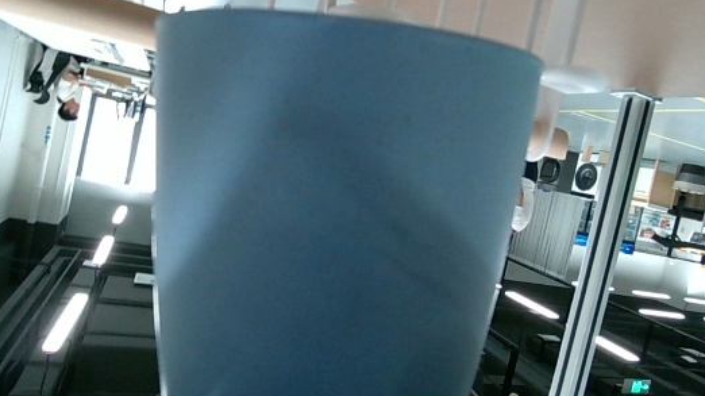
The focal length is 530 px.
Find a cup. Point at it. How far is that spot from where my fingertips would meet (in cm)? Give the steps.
Where the fingertips would meet: at (325, 371), depth ~ 16.4 cm
Cup: at (327, 248), depth ~ 8.9 cm
Ahead = object depth - fingertip depth = 8.9 - 16.4 = -7.5 cm
Right of the fingertips ~ 0.5 cm
Down from the fingertips ~ -5.0 cm
Distance = sqrt(ahead**2 + right**2 + down**2) = sqrt((-7.5)**2 + 0.5**2 + (-5.0)**2) = 9.0 cm
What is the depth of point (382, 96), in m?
0.084
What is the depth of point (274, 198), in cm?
8.8
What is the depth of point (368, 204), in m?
0.088
